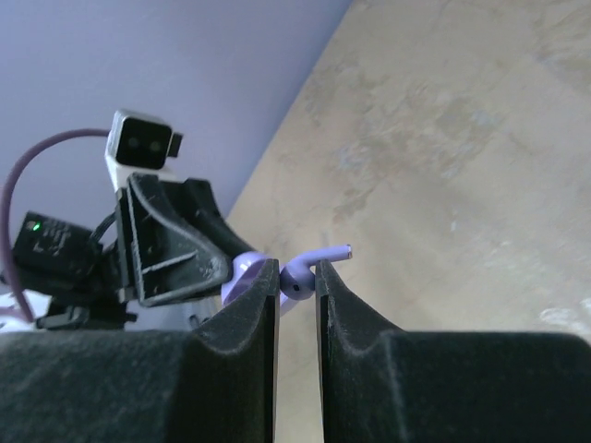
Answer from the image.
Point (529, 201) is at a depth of 29 cm.
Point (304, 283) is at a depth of 14 cm.
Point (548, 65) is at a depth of 31 cm.
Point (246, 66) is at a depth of 63 cm.
